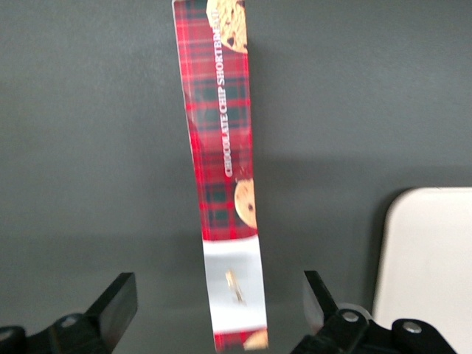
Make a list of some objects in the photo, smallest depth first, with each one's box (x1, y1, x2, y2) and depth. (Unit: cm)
- red plaid cookie box: [173, 0, 267, 351], 16.1 cm
- white plastic tray: [373, 188, 472, 354], 30.7 cm

